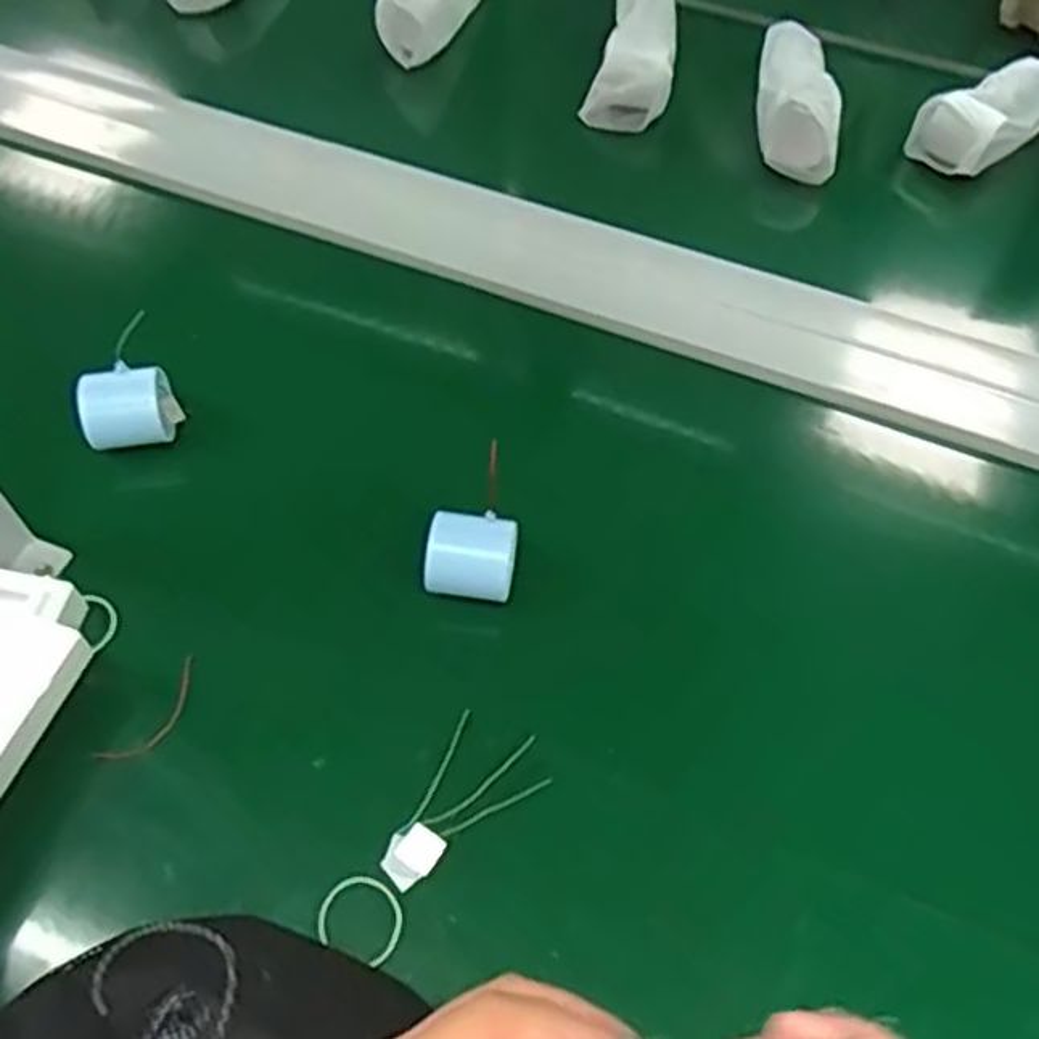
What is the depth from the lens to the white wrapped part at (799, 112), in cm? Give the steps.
Edges: (806, 28), (791, 179)
True size across the view ≈ 14.3 cm
Size in pixels = √((806 - 791)² + (179 - 28)²) = 152 px
Focal length ≈ 1000 px
Distance = focal length × true size / size in pixels = 1000 × 14.3 / 152 = 94.1 cm
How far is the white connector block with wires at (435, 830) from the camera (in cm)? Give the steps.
Edges: (382, 856), (535, 741)
True size across the view ≈ 11.0 cm
Size in pixels = √((535 - 382)² + (856 - 741)²) = 191 px
Distance = focal length × true size / size in pixels = 1000 × 11.0 / 191 = 57.6 cm
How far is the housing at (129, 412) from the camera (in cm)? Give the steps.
Edges: (77, 414), (185, 414)
True size across the view ≈ 7.6 cm
Size in pixels = 185 - 77 = 108 px
Distance = focal length × true size / size in pixels = 1000 × 7.6 / 108 = 70.4 cm
